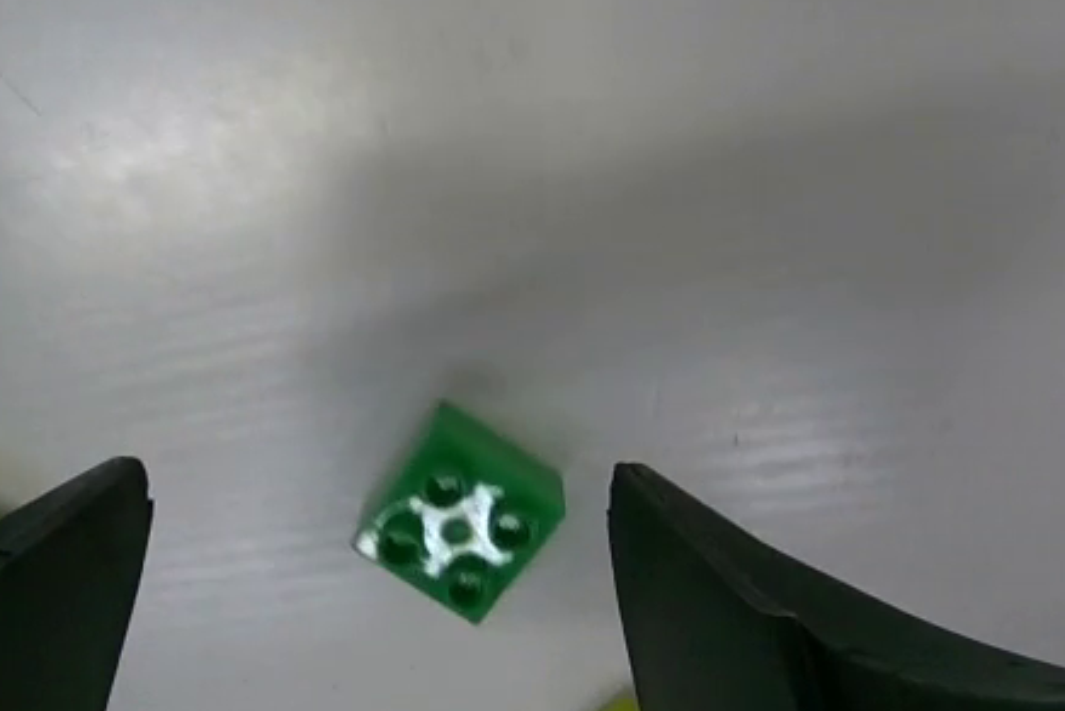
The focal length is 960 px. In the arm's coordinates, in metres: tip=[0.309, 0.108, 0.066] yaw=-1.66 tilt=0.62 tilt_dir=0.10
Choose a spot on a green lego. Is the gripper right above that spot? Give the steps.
Green lego: pixel (469, 513)
Where the gripper would land: (420, 385)
Error right in the image ≈ 0.012 m
Error up in the image ≈ -0.020 m
Image right, in the arm's axes = (cos(yaw), sin(yaw)) = (cos(-1.66), sin(-1.66)) = (-0.089, -0.996)
Image up, in the arm's axes = (-sin(yaw), cos(yaw)) = (0.996, -0.089)
Move = error right · image right + error up · image up = 0.012 · (-0.089, -0.996) + (-0.020) · (0.996, -0.089) = (-0.021, -0.010) m
Goal = tip + move = (0.309, 0.108) + (-0.021, -0.010) = (0.288, 0.098) m
Length of the move = √((-0.021)² + (-0.010)²) = 0.023 m
Lined up (within 0.02 m)? 0.023 ≥ 0.02, so no
